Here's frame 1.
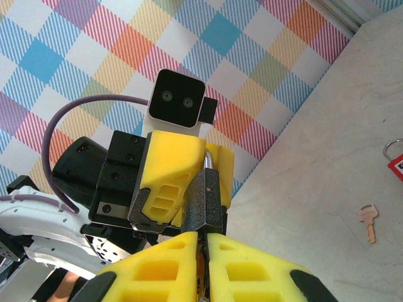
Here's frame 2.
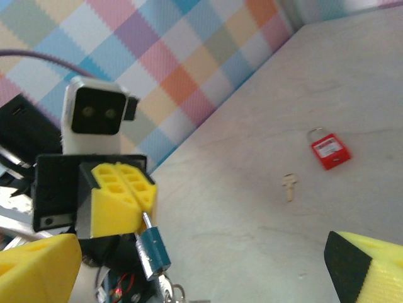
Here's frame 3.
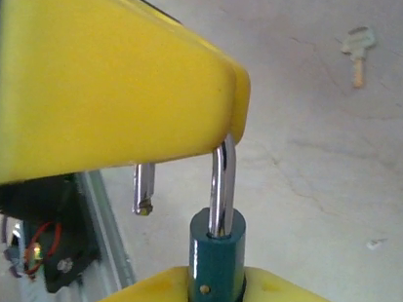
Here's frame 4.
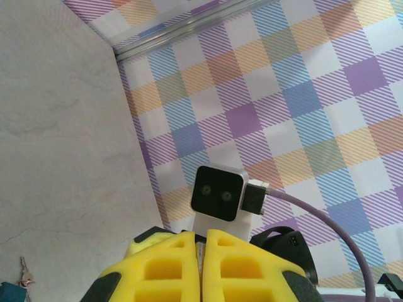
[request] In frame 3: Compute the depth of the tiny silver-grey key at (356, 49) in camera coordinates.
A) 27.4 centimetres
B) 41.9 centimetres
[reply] A
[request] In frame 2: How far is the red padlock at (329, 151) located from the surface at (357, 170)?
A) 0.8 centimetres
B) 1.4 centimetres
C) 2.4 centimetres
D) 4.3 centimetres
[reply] D
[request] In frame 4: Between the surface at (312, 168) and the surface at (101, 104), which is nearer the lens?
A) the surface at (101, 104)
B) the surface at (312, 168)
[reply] A
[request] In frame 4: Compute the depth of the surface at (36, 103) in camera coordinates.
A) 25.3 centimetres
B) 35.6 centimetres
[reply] B
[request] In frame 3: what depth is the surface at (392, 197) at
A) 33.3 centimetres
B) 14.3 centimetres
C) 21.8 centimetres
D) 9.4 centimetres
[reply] C
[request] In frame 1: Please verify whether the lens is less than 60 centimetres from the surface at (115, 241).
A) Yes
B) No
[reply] A
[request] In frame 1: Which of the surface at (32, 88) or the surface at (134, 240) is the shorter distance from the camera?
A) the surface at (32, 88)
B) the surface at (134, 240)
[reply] B
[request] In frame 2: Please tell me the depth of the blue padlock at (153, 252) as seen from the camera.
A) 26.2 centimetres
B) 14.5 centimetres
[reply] B
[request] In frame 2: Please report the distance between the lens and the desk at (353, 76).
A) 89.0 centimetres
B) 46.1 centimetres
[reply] B
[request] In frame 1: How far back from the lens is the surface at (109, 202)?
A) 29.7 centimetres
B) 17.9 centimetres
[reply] B
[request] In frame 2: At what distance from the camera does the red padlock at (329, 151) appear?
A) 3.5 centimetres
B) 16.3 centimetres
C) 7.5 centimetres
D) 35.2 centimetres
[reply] D
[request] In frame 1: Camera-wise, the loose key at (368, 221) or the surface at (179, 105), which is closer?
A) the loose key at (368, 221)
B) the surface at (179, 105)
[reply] B
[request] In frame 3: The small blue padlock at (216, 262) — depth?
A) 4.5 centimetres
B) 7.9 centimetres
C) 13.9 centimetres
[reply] B
